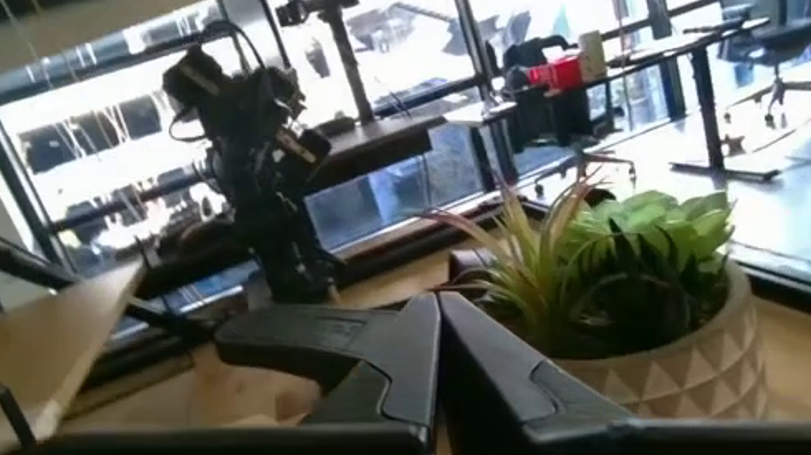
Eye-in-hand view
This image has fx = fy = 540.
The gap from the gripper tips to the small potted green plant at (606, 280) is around 5.7 inches.
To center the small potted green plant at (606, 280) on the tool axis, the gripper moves 3.2 inches right and 1.9 inches down.
